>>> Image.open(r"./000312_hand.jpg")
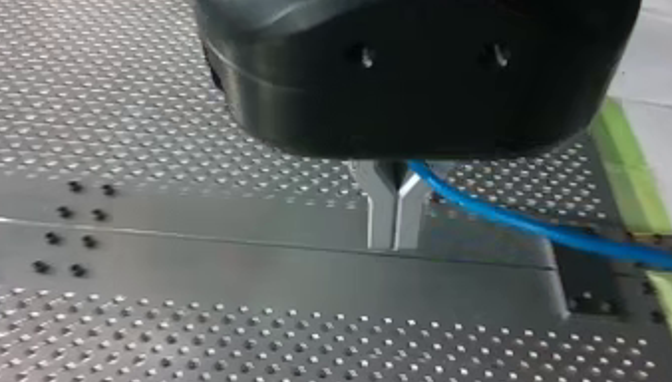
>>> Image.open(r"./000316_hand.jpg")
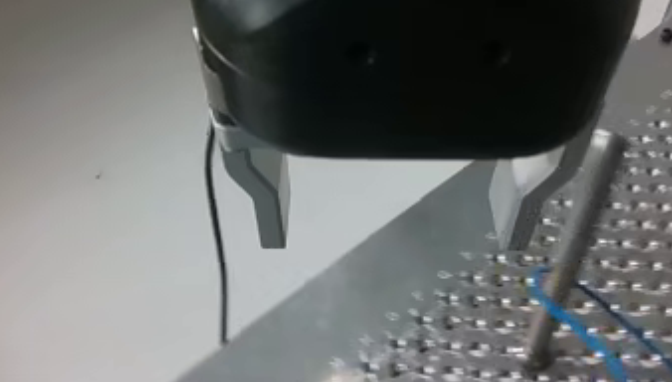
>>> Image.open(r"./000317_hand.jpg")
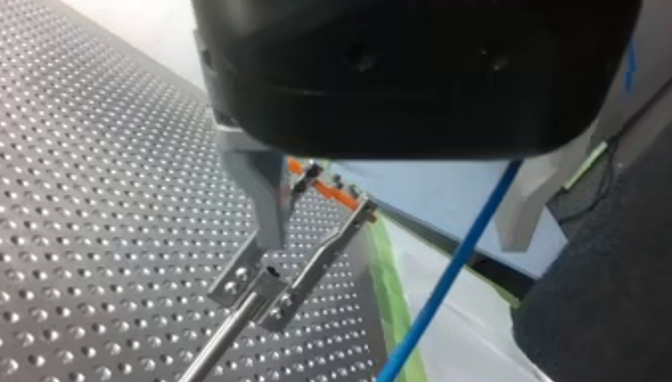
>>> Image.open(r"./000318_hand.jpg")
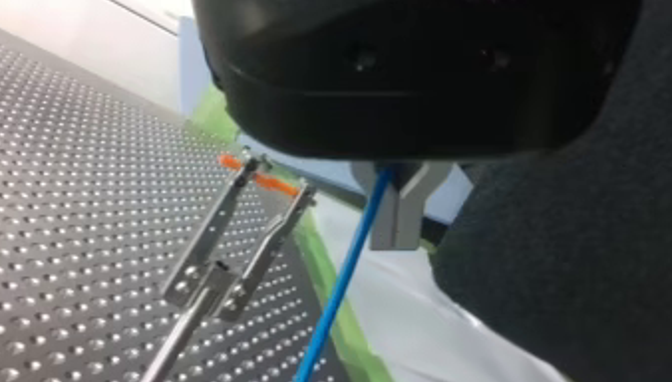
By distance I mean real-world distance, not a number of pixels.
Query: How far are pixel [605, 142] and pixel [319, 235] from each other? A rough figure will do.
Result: 0.39 m
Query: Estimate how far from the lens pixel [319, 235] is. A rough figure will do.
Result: 0.72 m
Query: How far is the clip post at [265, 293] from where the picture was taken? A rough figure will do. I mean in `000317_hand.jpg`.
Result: 0.22 m
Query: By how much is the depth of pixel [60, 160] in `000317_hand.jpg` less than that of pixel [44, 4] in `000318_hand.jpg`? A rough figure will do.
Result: 0.66 m
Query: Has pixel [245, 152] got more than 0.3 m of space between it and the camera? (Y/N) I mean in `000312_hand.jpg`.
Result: Y
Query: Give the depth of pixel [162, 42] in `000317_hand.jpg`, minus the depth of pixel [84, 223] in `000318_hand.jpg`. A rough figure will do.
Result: 0.74 m
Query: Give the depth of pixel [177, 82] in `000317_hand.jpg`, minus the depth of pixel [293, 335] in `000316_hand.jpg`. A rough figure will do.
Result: 0.47 m
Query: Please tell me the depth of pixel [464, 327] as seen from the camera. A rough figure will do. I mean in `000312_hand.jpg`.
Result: 0.50 m
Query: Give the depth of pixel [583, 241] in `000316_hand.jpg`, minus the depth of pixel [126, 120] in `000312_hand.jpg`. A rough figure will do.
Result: -0.41 m
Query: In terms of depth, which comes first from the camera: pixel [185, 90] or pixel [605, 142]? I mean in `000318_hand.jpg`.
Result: pixel [605, 142]
